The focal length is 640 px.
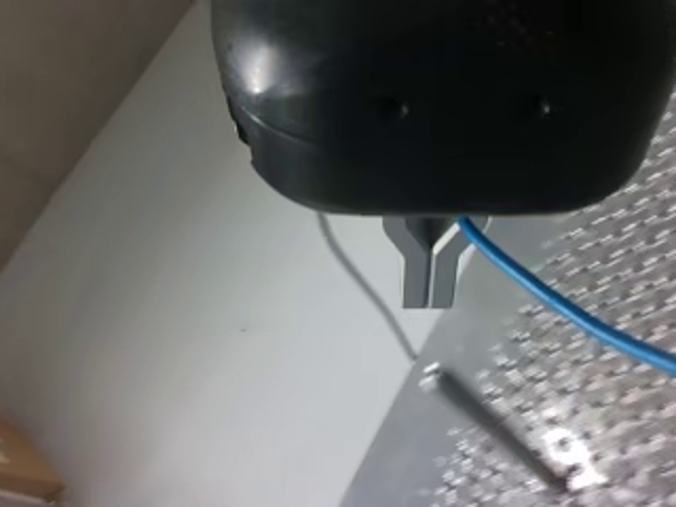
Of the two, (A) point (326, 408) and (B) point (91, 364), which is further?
(B) point (91, 364)

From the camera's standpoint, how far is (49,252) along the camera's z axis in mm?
2153

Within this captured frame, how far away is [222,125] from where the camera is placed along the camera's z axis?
6.551 feet

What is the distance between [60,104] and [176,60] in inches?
16.72

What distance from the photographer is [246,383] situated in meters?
1.418

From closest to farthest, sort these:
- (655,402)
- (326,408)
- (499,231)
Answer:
(655,402) → (499,231) → (326,408)

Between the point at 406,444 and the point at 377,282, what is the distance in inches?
38.16

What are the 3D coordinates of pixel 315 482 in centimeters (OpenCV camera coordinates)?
(-4.2, 43.1, 120.1)

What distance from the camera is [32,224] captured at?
2293 mm

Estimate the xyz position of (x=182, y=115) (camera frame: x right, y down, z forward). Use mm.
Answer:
(-505, -451, 2154)

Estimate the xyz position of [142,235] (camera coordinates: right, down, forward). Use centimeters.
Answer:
(-56.9, -5.2, 192.1)

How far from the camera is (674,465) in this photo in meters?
0.310

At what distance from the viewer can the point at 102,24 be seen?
2302 millimetres

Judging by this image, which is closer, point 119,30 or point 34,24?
point 34,24

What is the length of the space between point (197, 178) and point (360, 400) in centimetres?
96.3

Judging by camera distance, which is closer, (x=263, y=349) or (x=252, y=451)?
(x=252, y=451)

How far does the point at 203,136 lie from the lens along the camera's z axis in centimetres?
201.8

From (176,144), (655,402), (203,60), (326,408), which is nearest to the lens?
(655,402)

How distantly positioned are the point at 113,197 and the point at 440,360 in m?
1.894

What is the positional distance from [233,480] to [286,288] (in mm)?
435

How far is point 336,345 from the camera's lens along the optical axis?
1.333 meters

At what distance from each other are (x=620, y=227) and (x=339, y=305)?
3.322 ft

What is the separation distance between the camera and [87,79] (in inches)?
91.12
